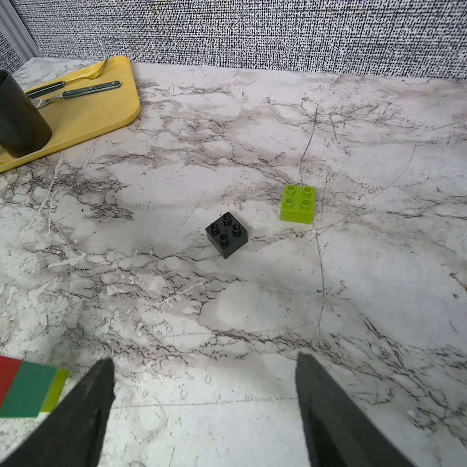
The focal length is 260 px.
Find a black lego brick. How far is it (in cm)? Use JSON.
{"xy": [226, 232], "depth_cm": 27.2}
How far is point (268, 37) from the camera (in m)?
0.431
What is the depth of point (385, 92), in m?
0.357
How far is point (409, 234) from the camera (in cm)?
25.0
